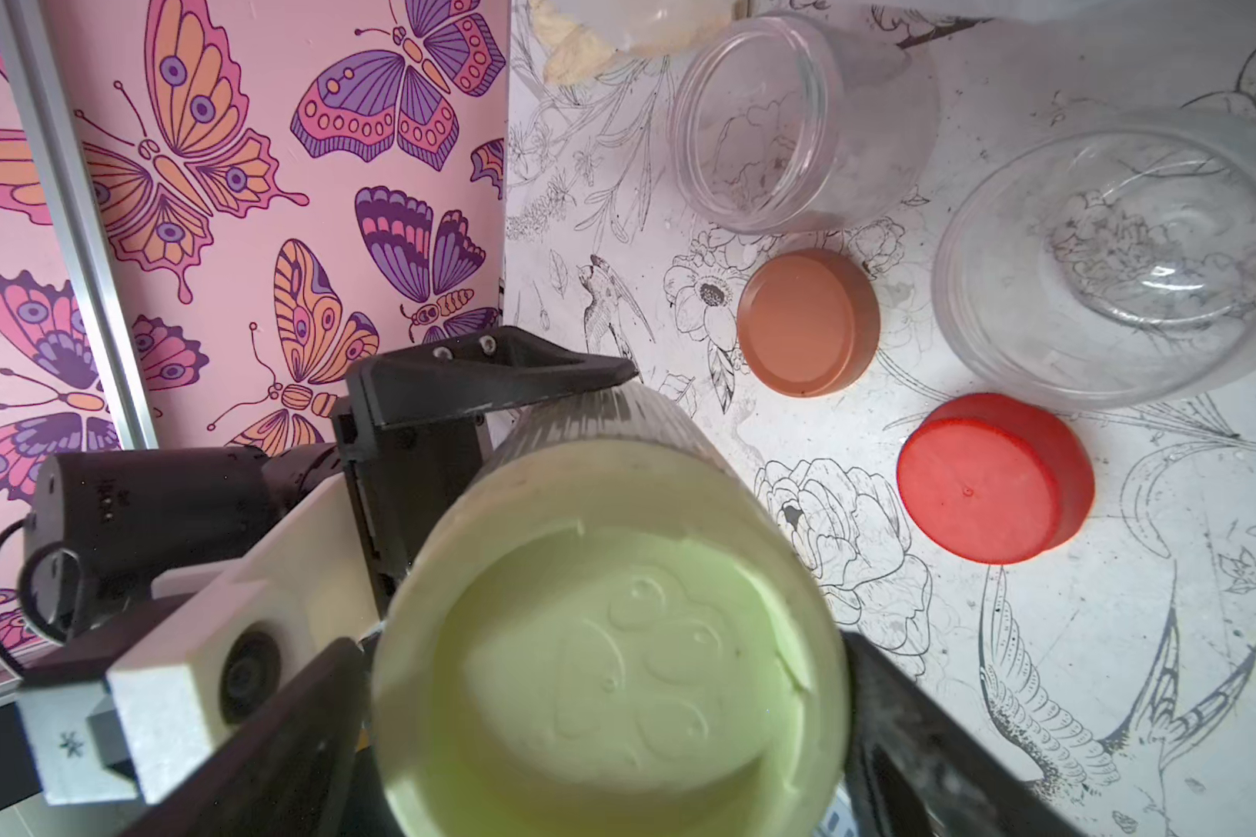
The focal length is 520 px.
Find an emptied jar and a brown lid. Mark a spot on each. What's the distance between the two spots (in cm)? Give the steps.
Emptied jar: pixel (802, 121), depth ≈ 19.8 cm
Brown lid: pixel (807, 307), depth ≈ 30.0 cm
Offset in the image plane ≈ 7.0 cm
Depth offset = 30.0 - 19.8 = 10.2 cm
Total distance = √(offset in the image plane² + depth offset²) = √(7.0² + 10.2²) = 12.4 cm
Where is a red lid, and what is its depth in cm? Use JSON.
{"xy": [992, 464], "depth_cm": 22.8}
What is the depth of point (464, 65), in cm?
60.8
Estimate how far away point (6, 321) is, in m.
0.469
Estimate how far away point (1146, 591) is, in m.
0.216
